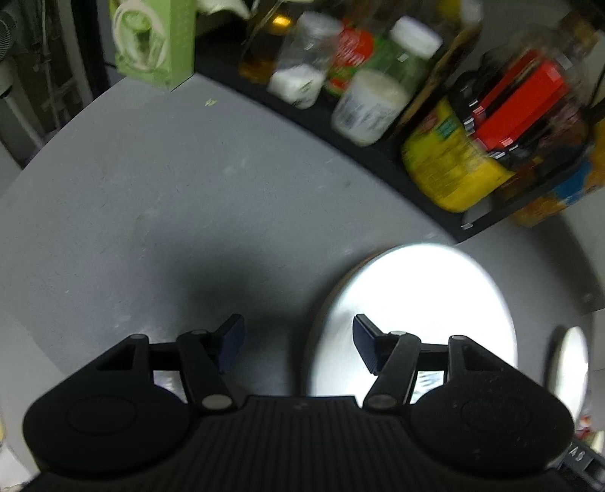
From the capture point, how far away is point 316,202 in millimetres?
235

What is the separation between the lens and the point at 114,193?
0.613 ft

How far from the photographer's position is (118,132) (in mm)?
202

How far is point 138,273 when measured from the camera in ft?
0.578

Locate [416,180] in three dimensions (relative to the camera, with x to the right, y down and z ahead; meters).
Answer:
(0.109, -0.069, 0.245)

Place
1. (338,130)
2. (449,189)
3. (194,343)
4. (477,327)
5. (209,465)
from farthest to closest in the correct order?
(338,130) → (449,189) → (477,327) → (194,343) → (209,465)

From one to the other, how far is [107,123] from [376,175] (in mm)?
266

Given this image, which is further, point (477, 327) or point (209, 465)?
point (477, 327)

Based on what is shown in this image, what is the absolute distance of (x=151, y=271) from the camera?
7.07 inches

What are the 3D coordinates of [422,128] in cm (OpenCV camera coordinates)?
(11.2, -11.4, 22.4)

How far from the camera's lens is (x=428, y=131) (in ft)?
0.707

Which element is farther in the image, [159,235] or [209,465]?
[159,235]

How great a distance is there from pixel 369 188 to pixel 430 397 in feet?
0.736

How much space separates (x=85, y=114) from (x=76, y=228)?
0.130 metres

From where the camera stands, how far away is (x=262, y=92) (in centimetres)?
24.2

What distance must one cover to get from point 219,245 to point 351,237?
10.7 centimetres

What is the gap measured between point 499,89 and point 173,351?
25.7cm

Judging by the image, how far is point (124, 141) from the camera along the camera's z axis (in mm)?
202

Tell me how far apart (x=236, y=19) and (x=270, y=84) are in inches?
5.45

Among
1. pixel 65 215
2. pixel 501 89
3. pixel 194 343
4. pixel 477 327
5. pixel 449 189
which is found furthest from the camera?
pixel 449 189

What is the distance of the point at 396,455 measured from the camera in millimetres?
42

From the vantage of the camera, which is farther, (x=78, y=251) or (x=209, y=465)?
(x=78, y=251)

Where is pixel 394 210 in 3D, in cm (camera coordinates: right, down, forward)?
(9.0, -4.1, 25.8)
